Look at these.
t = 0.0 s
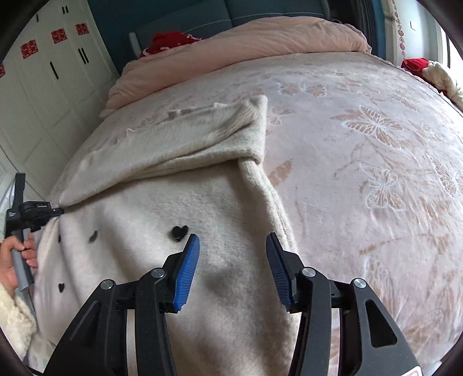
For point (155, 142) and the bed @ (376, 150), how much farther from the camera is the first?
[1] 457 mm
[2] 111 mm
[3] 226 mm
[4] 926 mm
[2] 111 mm
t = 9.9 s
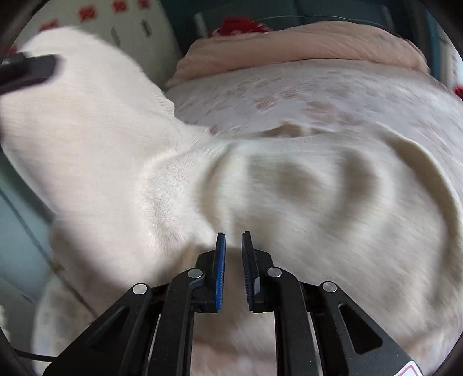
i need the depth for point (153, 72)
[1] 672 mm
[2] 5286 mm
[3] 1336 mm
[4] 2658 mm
[3] 1336 mm
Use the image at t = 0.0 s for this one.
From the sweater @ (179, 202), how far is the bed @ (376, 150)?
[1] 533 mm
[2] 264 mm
[2] 264 mm
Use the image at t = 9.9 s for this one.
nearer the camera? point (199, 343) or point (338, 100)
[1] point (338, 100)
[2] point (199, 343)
[2] point (199, 343)
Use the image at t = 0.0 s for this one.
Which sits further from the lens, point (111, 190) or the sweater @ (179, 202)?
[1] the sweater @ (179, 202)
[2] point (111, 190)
[2] point (111, 190)
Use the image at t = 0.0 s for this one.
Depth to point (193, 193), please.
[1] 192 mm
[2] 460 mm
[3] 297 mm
[1] 192 mm
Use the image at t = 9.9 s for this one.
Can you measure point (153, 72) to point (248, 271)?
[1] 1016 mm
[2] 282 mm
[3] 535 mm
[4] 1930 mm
[4] 1930 mm
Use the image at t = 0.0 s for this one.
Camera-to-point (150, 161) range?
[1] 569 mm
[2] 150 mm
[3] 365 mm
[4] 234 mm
[4] 234 mm
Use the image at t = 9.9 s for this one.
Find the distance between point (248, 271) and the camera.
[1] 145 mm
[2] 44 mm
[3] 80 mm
[3] 80 mm
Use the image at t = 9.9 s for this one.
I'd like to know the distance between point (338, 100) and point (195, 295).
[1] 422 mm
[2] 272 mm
[1] 422 mm
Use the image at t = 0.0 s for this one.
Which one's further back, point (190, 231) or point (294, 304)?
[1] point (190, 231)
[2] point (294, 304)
[1] point (190, 231)
